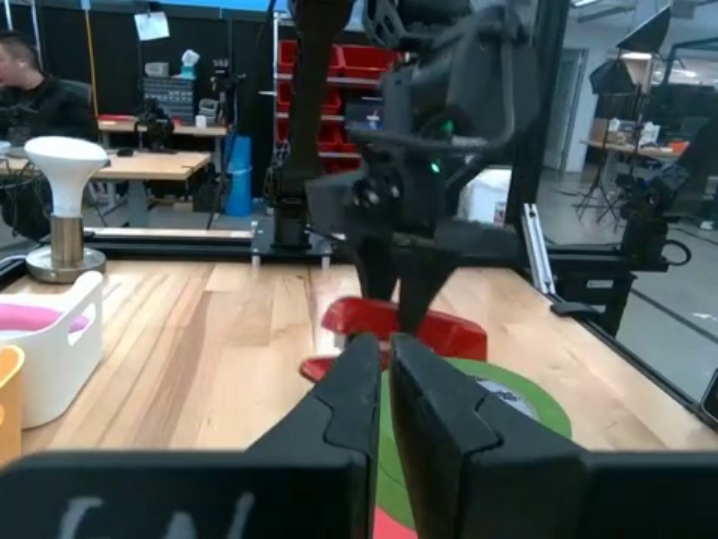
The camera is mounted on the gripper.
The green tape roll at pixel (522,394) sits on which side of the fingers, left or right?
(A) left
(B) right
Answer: (B) right
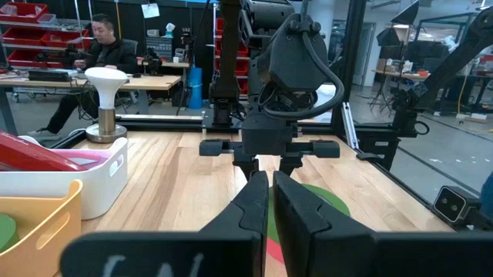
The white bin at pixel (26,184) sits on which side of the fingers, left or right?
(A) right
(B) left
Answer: (B) left
